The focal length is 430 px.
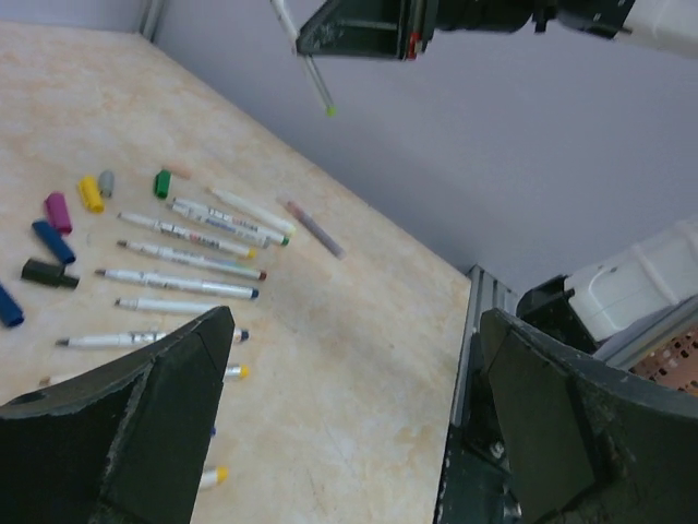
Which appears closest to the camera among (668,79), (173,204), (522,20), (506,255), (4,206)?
(4,206)

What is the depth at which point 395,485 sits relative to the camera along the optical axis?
341 mm

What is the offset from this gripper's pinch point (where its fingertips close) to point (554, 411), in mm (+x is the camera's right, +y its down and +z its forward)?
(42, 13, -58)

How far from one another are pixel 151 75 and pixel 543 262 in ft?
2.280

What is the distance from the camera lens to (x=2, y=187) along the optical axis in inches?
13.51

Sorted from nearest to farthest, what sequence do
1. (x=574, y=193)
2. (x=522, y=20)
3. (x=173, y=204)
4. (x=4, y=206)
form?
(x=4, y=206) → (x=522, y=20) → (x=173, y=204) → (x=574, y=193)

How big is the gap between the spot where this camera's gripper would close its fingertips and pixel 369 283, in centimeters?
38.9

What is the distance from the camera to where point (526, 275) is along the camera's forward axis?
29.43 inches

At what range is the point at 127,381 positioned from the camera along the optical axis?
0.274 ft

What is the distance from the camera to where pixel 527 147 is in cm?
66.6

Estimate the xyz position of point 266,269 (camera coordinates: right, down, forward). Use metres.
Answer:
(-0.093, 0.007, 0.451)

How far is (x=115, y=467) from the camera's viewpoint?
77 mm

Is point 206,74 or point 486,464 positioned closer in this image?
point 486,464

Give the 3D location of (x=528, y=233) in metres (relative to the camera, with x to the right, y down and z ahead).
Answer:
(0.294, -0.050, 0.717)

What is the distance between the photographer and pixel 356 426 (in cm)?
36.3

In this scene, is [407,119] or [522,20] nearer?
[522,20]

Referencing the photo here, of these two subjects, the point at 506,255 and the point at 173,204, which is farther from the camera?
the point at 506,255

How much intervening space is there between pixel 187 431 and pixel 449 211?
26.74 inches

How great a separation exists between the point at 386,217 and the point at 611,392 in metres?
0.649

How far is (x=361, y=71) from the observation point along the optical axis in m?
0.694

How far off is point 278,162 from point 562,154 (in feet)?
1.434

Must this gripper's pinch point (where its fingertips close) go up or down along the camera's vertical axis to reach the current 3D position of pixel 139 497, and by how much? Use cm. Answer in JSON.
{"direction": "down", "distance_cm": 2.8}

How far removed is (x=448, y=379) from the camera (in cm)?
48.1

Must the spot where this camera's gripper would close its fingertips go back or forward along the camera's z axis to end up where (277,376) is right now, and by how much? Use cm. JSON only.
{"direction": "forward", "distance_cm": 20.7}

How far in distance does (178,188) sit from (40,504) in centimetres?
44.7

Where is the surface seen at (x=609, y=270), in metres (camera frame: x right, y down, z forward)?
(0.237, 0.007, 0.393)

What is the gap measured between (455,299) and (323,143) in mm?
359
